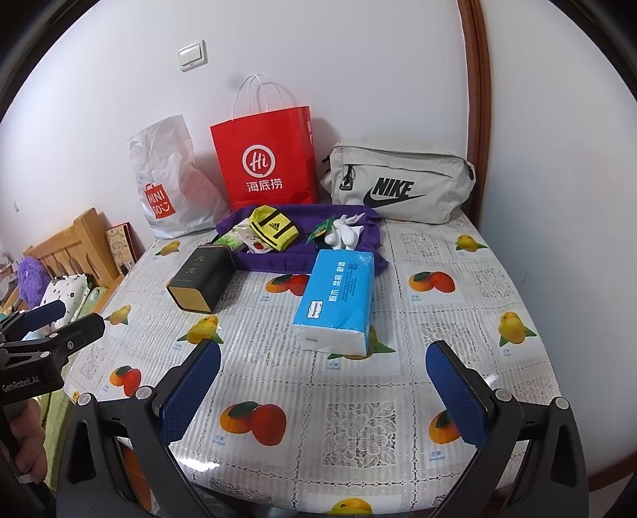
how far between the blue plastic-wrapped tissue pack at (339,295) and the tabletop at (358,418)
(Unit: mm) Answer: 154 millimetres
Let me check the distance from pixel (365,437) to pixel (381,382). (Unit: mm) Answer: 72 millimetres
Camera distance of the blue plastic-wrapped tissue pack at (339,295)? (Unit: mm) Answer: 311 millimetres
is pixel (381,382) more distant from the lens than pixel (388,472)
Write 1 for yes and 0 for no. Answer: 1
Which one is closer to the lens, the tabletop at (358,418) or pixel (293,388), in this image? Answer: the tabletop at (358,418)
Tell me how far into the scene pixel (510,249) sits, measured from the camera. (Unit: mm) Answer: 522 millimetres
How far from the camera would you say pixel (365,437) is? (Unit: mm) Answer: 218 millimetres
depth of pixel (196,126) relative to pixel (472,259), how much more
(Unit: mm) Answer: 149 millimetres
